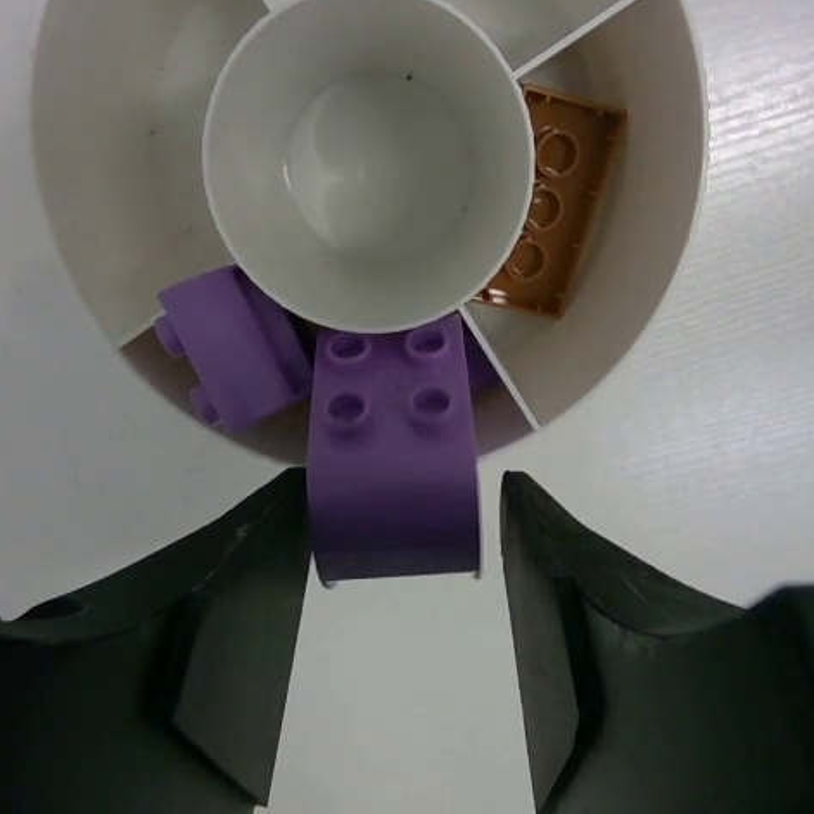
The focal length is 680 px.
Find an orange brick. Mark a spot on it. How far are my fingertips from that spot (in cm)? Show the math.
Where the fingertips would meet: at (404, 483), depth ≈ 14.9 cm
Orange brick: at (562, 201), depth ≈ 19.2 cm
Forward = object depth − fingertip depth = 19.2 − 14.9 = 4.3 cm
Right of the fingertips ≈ 4.3 cm
Down from the fingertips ≈ -7.5 cm
Total distance = √(forward² + right² + down²) = √(4.3² + 4.3² + (-7.5)²) = 9.7 cm
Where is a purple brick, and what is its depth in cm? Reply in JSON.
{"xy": [393, 451], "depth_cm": 12.9}
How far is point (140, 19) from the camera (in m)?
0.17
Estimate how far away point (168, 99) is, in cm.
20.6
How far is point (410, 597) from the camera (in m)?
0.29
